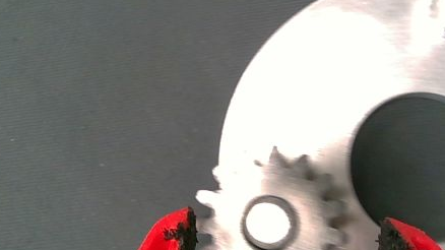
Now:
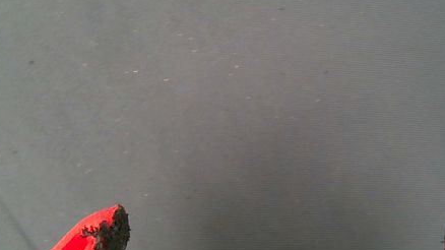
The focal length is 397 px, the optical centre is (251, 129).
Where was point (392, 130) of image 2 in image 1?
out of view
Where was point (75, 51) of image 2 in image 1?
out of view
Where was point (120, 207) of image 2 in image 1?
on the gripper
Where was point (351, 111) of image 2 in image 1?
out of view
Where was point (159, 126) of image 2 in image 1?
out of view
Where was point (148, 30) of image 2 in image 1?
out of view
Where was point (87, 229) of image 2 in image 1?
on the gripper
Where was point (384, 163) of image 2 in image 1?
out of view
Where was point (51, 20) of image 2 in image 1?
out of view
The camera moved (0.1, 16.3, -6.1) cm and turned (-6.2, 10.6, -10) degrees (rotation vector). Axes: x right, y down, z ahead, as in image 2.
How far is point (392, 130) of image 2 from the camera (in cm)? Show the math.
Match in image 1: out of view, so can't triangulate
Depth by eye ≈ 20.7 cm
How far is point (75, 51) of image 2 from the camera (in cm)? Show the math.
Match in image 1: out of view, so can't triangulate
Depth by eye ≈ 18.7 cm
